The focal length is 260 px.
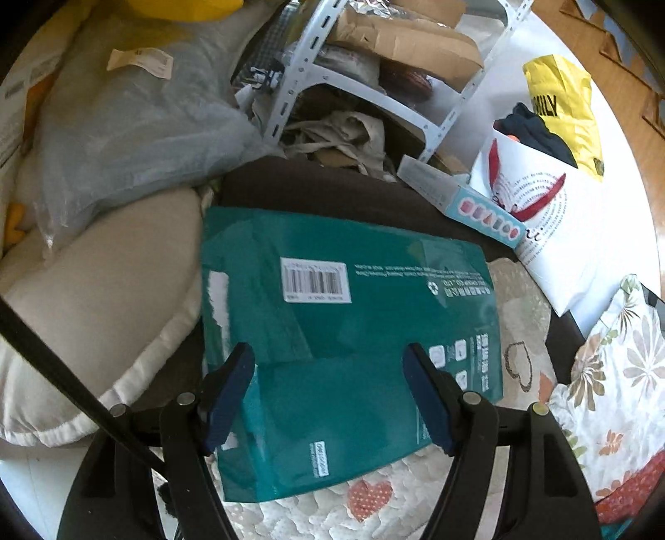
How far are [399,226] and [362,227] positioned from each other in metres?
0.105

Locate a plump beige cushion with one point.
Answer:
(104, 299)

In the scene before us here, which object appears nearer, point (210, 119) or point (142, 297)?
point (142, 297)

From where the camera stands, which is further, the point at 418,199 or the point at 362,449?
the point at 418,199

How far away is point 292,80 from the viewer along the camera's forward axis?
362 mm

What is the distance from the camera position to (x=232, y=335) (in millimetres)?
149

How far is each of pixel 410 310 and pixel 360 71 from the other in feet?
1.473

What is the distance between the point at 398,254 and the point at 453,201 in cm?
19.1

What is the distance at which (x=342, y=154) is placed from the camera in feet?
1.797

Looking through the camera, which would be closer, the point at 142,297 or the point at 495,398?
the point at 142,297

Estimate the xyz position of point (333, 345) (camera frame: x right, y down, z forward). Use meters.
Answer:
(0.003, 0.048, 0.179)

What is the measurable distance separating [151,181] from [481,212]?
1.443 feet

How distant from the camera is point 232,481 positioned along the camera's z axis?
121mm

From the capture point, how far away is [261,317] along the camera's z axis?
0.163 meters

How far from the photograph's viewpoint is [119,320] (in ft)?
0.330

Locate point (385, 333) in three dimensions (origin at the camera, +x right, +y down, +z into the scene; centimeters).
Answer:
(4.6, 4.5, 20.0)

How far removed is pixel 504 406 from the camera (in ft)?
0.941

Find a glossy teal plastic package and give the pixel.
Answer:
(345, 332)

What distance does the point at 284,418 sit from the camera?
150 mm
